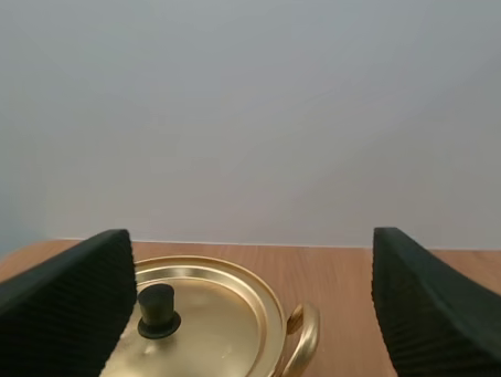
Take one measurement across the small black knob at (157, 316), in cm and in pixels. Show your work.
True span ≈ 3.1 cm
Edges: (150, 286), (162, 337)
Span in the image = sqrt((162 - 150)^2 + (337 - 286)^2) = 52 px
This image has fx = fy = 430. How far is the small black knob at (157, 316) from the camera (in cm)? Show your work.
Depth = focal length * true span / span in the image = 430 * 3.1 / 52 = 25.6 cm
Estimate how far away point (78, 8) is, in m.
0.435
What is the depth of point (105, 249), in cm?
10.5
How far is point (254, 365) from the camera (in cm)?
23.5
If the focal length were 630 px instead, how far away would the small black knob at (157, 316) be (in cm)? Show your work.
Depth = focal length * true span / span in the image = 630 * 3.1 / 52 = 37.6 cm
